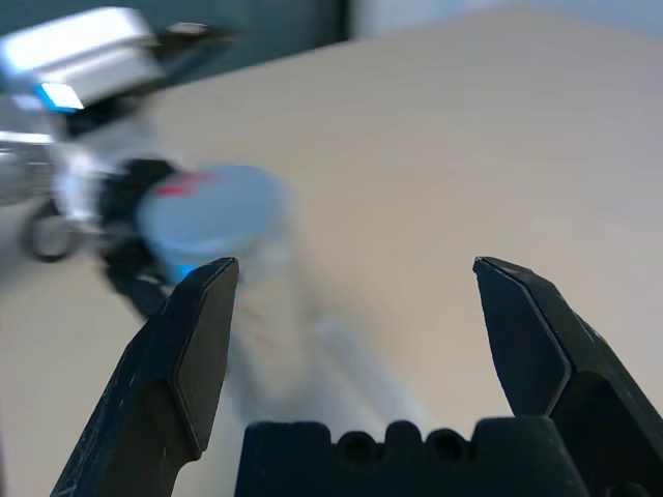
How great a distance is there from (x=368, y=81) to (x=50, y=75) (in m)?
0.59

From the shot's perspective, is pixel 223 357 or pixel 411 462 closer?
pixel 411 462

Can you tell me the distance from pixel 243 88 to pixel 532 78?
19.23 inches

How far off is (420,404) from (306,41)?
4.830ft

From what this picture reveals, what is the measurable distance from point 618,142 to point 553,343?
60.0 cm

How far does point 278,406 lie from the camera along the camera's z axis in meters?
0.28

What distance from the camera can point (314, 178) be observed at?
0.49m

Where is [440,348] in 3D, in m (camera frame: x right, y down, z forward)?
(0.090, 0.078, 0.321)

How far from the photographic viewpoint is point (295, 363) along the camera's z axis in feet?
1.01

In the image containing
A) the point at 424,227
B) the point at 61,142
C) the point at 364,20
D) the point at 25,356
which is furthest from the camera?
the point at 364,20

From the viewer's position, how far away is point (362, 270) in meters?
0.38

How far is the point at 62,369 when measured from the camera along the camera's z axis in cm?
30.3

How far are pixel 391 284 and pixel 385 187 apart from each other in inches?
5.83

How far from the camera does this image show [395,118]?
23.57 inches

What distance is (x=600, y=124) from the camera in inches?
22.67

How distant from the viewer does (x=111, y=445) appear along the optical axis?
0.211 feet

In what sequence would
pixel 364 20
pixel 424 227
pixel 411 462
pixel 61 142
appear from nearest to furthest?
pixel 411 462
pixel 61 142
pixel 424 227
pixel 364 20

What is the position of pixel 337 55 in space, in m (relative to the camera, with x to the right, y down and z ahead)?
(0.022, -0.376, 0.791)

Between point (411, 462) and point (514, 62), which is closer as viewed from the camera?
point (411, 462)

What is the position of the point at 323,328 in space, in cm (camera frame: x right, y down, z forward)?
(-0.2, 6.5, 33.4)

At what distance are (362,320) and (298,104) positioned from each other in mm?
414

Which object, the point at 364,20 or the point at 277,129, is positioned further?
the point at 364,20

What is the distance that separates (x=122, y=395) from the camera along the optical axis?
0.239 feet
